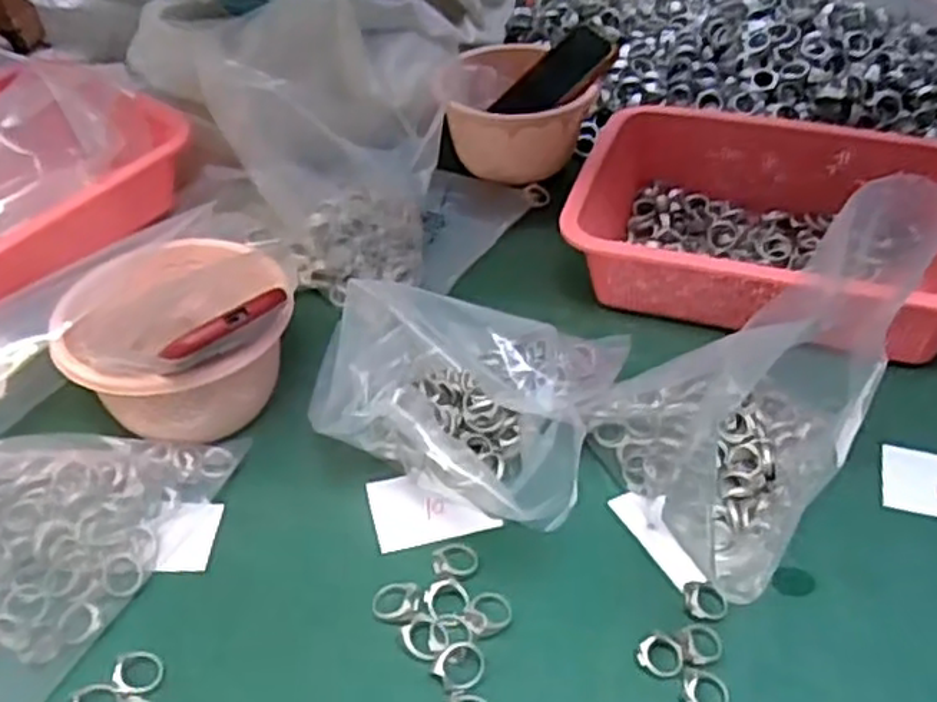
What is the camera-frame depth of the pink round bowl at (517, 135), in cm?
83.2
